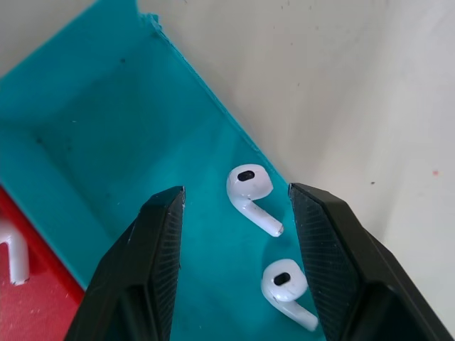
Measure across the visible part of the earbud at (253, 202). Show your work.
Actual size ≈ 2.5 cm
Edge pixels: (243, 164), (259, 226)
Size in pixels = sqrt((259 - 243)^2 + (226 - 164)^2) = 64 px
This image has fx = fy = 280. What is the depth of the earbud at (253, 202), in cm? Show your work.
Distance from the camera = focal length * actual size / size in pixels = 280 * 2.5 / 64 = 10.9 cm
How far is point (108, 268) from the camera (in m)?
0.065
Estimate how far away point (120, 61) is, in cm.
12.1
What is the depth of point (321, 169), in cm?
12.9
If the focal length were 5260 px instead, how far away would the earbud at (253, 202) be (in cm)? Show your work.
Distance from the camera = focal length * actual size / size in pixels = 5260 * 2.5 / 64 = 205.5 cm
